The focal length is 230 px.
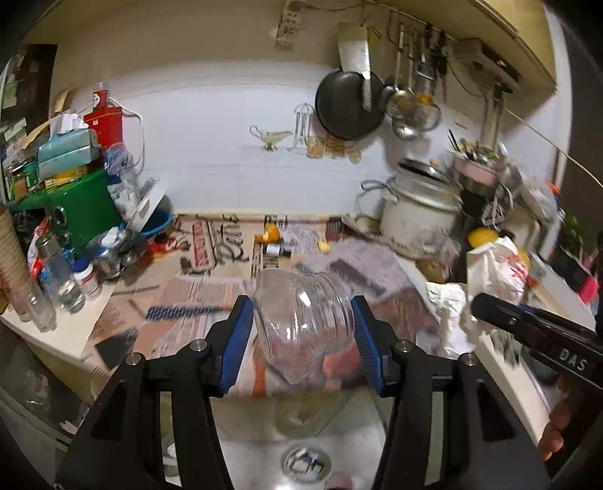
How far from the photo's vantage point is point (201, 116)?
583 millimetres

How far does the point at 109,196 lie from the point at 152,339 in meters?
0.44

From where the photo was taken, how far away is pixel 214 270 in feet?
1.81

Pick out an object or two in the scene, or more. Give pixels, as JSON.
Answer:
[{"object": "clear plastic jar", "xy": [302, 313]}]

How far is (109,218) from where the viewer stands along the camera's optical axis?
1.650 feet

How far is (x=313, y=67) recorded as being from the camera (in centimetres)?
55.3

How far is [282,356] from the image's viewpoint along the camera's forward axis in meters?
0.12

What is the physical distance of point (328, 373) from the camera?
0.35m

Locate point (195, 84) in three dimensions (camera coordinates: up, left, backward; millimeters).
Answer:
(477, 323, -524)

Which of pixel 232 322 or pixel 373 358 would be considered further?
pixel 232 322

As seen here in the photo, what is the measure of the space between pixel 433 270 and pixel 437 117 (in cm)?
51.3

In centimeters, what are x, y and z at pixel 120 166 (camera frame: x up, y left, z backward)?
(21.3, 50.4, -47.3)

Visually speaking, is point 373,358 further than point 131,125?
No

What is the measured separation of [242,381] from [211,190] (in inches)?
23.48

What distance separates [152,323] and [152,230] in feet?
1.04

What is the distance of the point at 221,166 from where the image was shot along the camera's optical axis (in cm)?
67.9

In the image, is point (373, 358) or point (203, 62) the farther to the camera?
point (203, 62)

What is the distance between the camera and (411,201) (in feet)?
1.99
